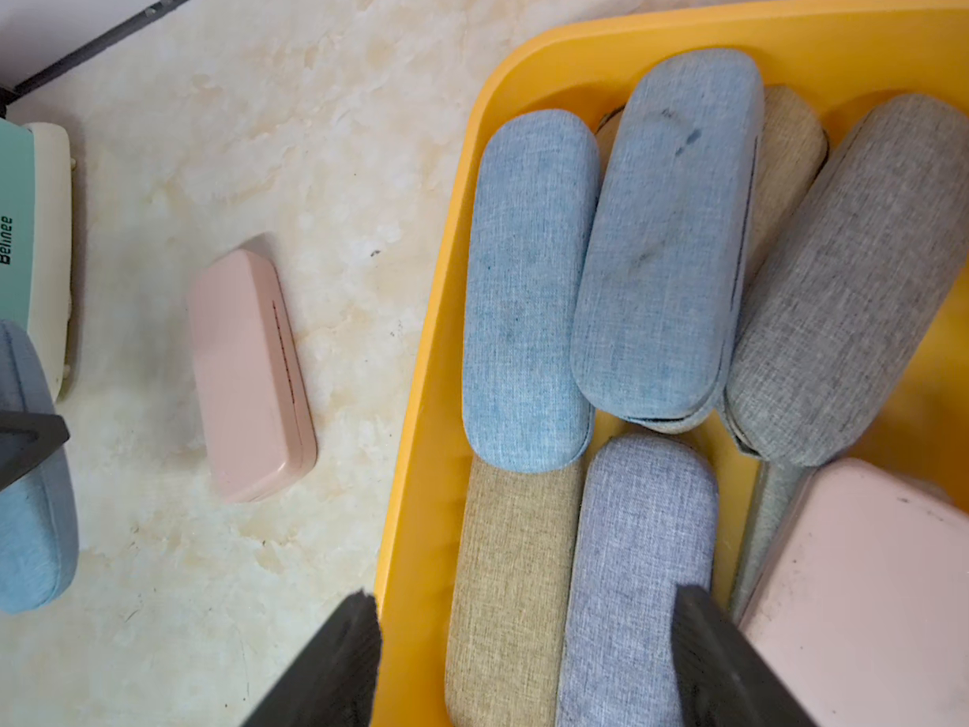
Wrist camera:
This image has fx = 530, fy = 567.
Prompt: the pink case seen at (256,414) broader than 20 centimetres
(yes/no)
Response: no

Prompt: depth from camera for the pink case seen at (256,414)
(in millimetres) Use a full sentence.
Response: The pink case seen at (256,414) has a depth from the camera of 362 millimetres.

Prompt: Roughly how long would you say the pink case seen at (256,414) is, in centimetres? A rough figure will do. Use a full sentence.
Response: Lengthwise, the pink case seen at (256,414) comes in at around 17 centimetres.

